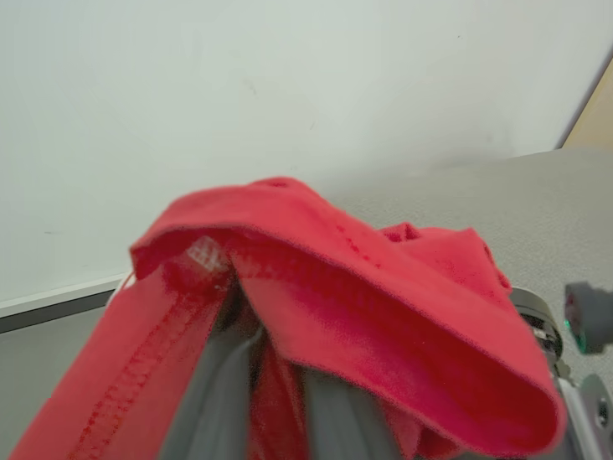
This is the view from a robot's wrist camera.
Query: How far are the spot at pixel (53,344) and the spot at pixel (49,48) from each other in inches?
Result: 20.2 in
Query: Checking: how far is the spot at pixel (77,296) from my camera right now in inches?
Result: 28.5 in
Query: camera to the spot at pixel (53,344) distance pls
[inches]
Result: 27.8 in
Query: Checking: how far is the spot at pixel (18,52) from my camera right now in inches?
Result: 19.1 in
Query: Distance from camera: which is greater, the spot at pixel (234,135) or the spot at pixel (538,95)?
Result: The spot at pixel (538,95)
